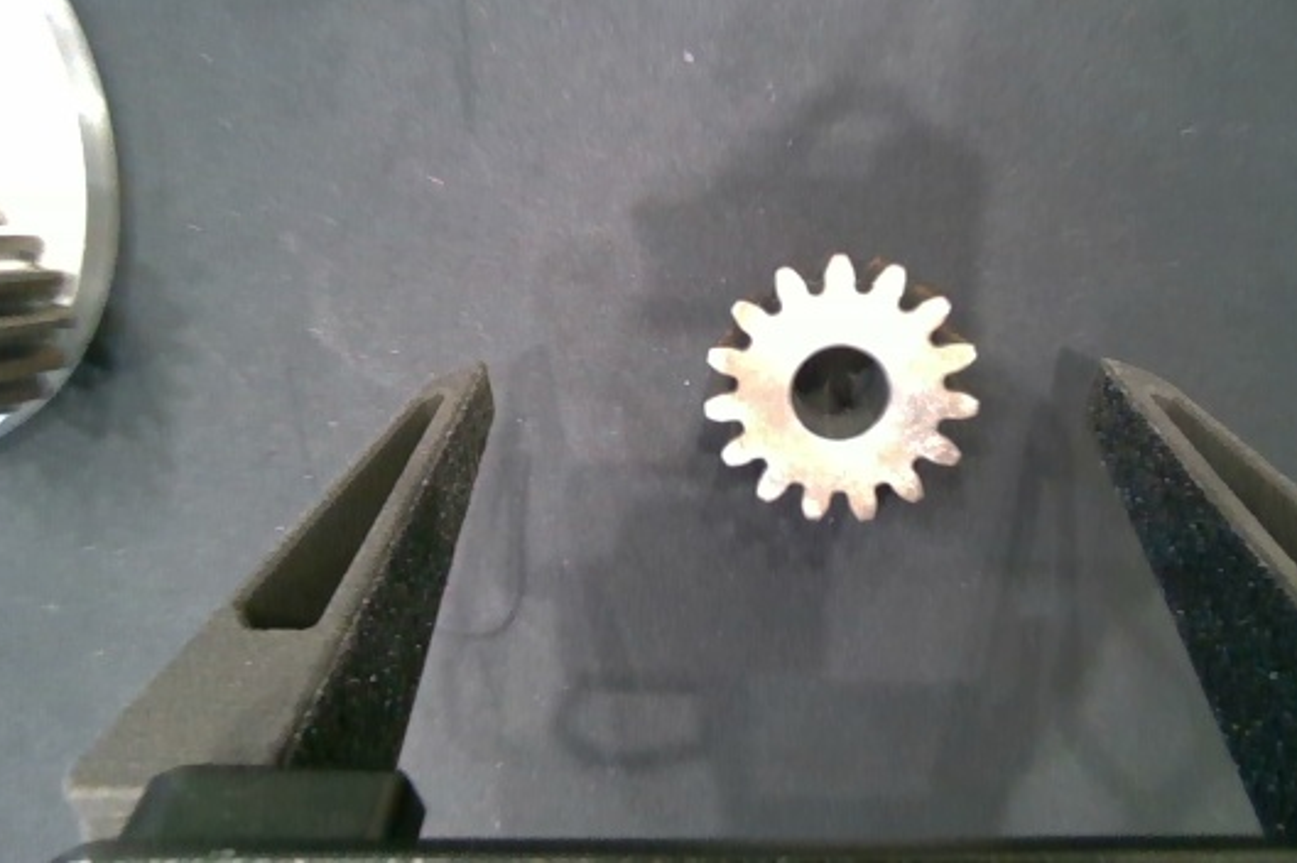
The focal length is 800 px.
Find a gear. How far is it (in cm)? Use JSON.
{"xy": [839, 400], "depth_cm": 14.5}
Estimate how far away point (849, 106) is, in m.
0.134
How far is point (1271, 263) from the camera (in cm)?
13.3
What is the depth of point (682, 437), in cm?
15.3
